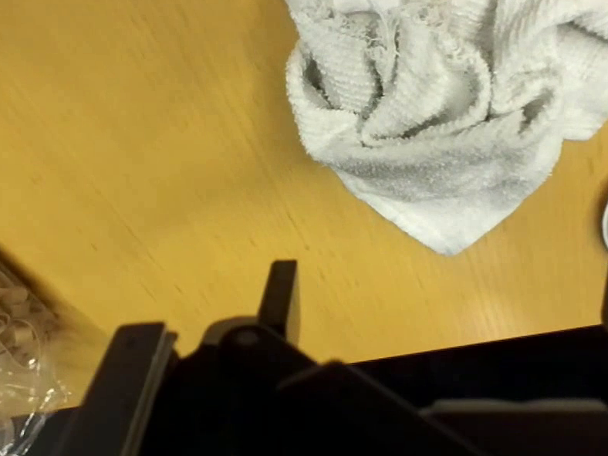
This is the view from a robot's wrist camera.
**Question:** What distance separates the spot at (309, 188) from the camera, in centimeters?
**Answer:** 42.9 cm, roughly.

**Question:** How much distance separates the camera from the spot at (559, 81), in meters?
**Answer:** I'd estimate 0.281 m.

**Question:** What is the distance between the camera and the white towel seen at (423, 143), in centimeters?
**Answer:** Roughly 30.4 cm.

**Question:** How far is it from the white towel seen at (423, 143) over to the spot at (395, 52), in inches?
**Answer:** They're about 2.0 in apart.

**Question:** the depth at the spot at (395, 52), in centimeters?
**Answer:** Maybe 28.9 cm.

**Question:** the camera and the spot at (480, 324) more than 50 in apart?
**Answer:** no

